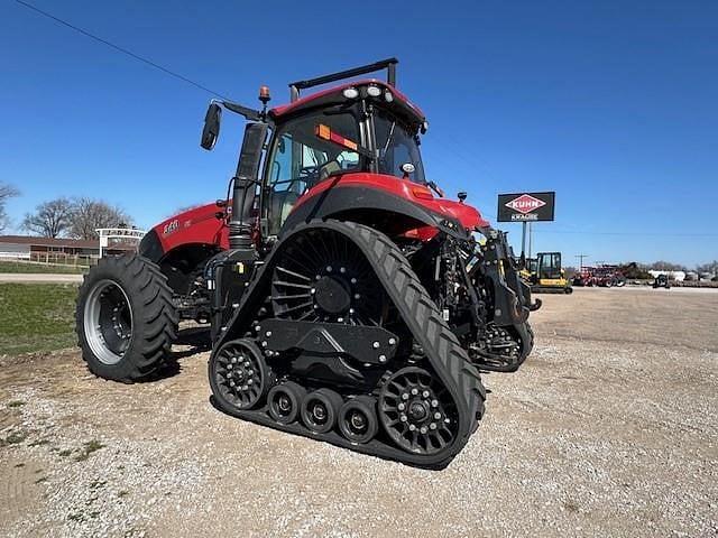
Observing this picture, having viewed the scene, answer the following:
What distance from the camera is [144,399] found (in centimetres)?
485

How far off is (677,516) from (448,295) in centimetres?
224

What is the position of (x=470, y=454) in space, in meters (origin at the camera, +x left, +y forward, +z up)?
(-0.86, 3.68, -1.42)

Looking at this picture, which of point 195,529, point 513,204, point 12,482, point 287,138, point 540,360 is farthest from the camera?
point 513,204

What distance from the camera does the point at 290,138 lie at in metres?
4.90

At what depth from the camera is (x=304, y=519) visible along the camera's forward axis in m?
2.75

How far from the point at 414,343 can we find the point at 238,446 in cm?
161

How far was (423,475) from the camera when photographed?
130 inches

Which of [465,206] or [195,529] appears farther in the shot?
[465,206]

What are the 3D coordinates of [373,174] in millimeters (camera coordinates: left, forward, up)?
(-117, 4004, 791)

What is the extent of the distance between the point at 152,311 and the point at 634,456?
15.2 feet

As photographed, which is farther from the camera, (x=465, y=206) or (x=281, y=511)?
(x=465, y=206)

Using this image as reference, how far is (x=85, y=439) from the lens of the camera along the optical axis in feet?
12.5

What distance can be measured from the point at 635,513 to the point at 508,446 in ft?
3.57

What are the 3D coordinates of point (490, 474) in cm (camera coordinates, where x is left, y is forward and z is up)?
(-92, 335, -144)

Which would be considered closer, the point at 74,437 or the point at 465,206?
the point at 74,437

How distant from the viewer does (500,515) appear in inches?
112

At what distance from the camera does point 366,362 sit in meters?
3.72

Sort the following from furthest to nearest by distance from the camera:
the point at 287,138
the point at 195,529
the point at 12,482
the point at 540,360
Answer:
1. the point at 540,360
2. the point at 287,138
3. the point at 12,482
4. the point at 195,529

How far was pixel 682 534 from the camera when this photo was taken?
8.78 ft

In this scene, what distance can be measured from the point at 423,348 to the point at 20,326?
8.98m

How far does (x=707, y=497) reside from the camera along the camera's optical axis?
10.2 ft

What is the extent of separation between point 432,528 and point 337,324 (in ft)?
5.50
